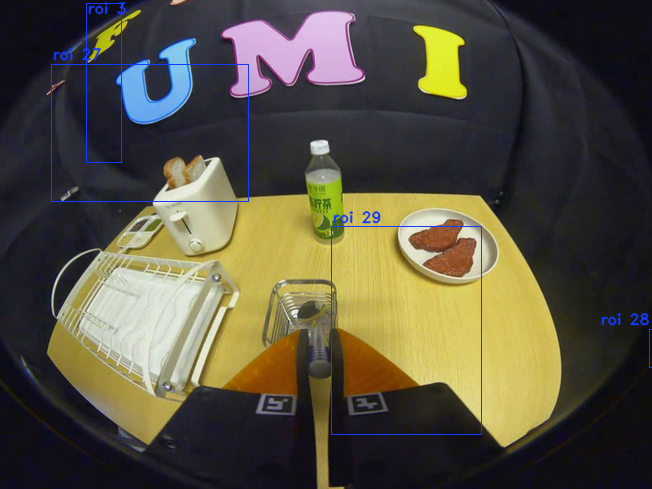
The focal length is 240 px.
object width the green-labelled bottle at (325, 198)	6cm
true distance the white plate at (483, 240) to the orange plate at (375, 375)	42cm
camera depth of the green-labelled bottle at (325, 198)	38cm
